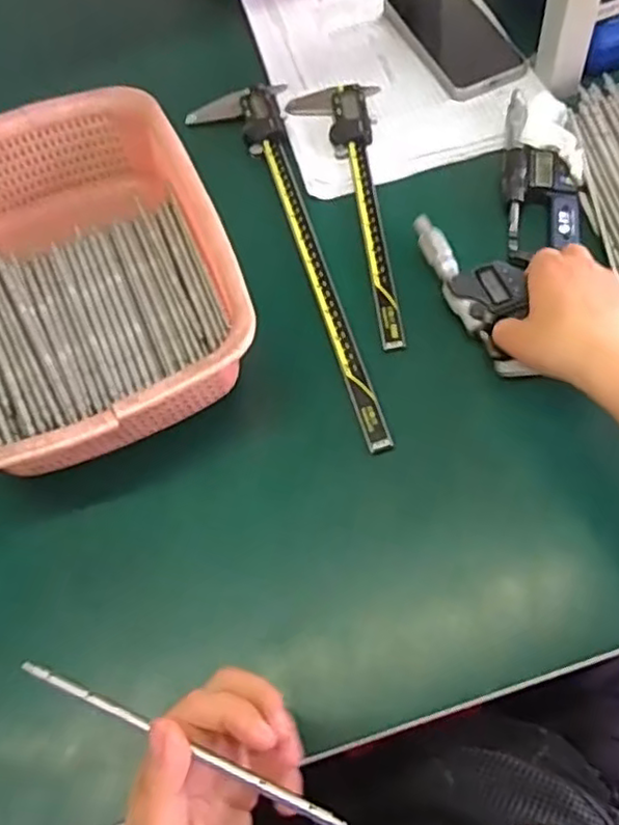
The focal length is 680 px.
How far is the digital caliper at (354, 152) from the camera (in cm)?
55.2
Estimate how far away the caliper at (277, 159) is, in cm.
53.7
